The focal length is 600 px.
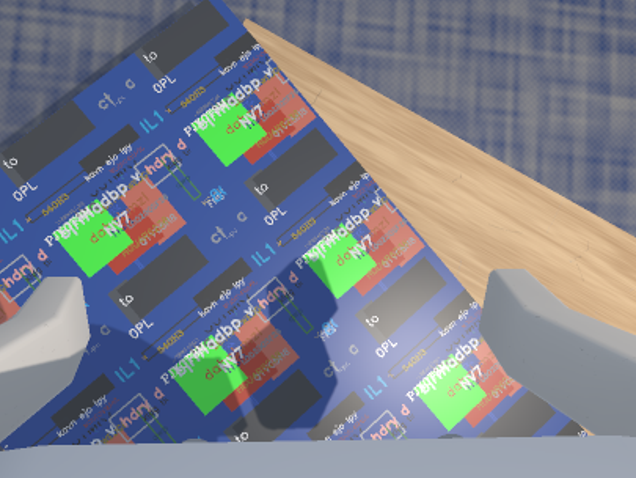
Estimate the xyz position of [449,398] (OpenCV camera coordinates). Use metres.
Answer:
(0.048, 0.059, 0.225)

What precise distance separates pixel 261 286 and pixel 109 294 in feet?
0.18

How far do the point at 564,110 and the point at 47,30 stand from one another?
0.706 feet

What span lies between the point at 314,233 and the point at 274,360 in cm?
4.9

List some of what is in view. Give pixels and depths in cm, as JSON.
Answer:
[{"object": "book", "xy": [208, 266], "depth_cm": 21.1}]

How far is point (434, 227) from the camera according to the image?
0.25 metres

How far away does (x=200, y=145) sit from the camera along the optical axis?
216 millimetres

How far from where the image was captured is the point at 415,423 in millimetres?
221

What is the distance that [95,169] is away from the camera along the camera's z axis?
206 millimetres

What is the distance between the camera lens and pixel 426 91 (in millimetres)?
258

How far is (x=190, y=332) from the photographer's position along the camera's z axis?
206 mm

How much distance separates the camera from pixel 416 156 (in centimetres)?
25.3

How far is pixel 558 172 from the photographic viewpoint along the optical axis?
0.27 m

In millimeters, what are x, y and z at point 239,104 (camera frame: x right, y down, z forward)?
(-29, -49, 221)
